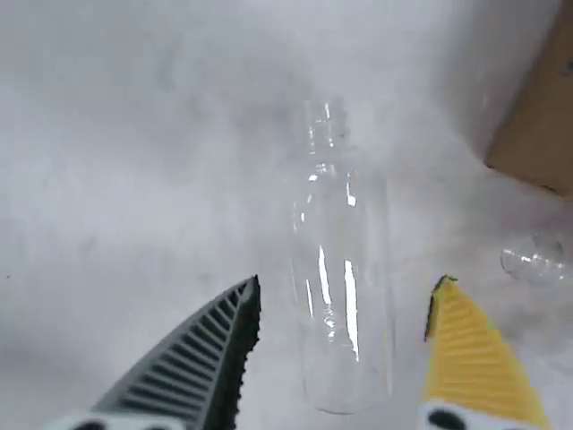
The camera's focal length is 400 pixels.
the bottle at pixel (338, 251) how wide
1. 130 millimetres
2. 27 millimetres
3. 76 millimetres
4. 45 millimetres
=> 4
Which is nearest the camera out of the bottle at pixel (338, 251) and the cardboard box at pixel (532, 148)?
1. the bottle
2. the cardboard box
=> 2
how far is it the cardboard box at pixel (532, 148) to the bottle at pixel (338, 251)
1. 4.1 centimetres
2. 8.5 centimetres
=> 2
